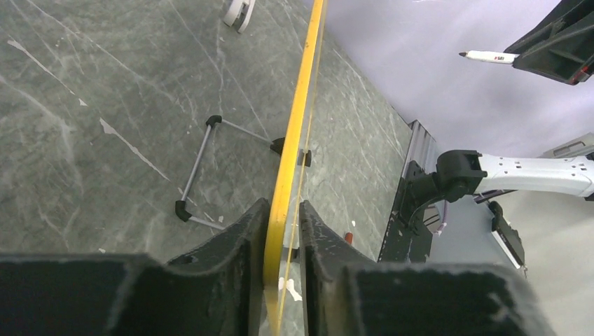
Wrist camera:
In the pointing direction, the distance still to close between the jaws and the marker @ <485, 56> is 7.3 in.
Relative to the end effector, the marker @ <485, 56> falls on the right.
